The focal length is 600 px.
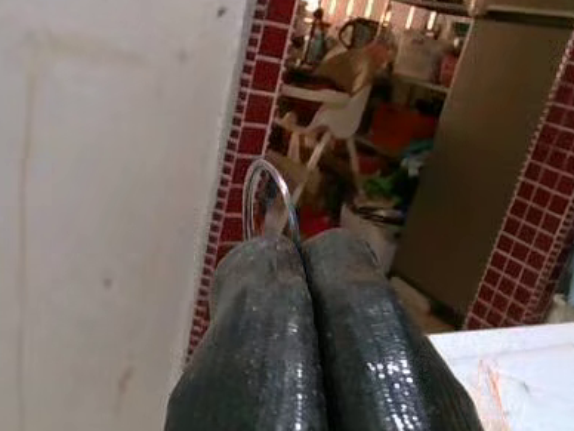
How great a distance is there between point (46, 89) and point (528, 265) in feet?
4.067

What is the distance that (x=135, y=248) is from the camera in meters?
0.943

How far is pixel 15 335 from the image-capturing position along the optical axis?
0.892 meters

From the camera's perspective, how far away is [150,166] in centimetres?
91.0

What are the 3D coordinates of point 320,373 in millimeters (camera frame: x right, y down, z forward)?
(4, 17, 66)

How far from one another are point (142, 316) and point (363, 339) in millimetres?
971

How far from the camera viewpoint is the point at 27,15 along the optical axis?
0.766m

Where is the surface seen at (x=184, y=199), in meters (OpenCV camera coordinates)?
(-0.165, -0.026, 0.956)

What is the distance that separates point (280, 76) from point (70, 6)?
0.323m

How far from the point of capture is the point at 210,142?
949 mm

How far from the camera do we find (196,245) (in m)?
0.995

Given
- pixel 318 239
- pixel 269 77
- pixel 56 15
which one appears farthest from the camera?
pixel 269 77

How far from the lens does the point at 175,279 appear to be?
998 millimetres

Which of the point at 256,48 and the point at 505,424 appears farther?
the point at 256,48

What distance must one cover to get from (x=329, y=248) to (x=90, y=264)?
0.883 meters

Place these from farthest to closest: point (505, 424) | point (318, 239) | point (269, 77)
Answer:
1. point (269, 77)
2. point (505, 424)
3. point (318, 239)

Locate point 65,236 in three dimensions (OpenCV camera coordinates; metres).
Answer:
(-0.332, 0.032, 0.879)

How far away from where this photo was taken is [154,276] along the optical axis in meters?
0.977

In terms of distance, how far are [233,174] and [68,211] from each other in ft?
0.850

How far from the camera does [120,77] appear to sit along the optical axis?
2.791 ft

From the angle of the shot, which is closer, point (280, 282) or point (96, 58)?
point (280, 282)

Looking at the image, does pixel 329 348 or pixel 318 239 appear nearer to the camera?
pixel 329 348

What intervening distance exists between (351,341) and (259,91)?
0.889 meters
